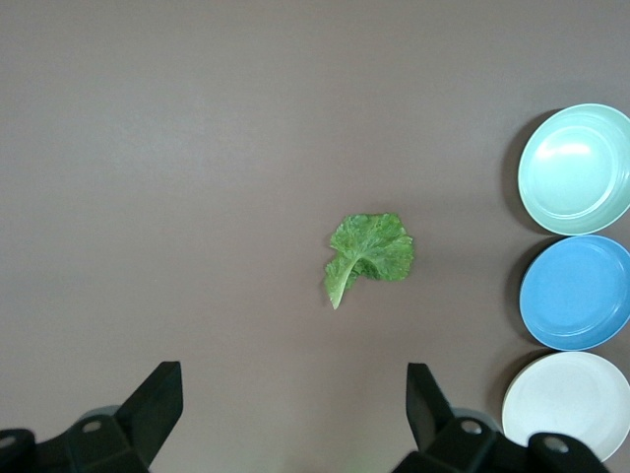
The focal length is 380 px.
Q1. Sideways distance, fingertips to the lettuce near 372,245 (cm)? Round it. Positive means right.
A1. 9

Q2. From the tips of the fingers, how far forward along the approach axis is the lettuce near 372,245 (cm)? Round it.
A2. 44

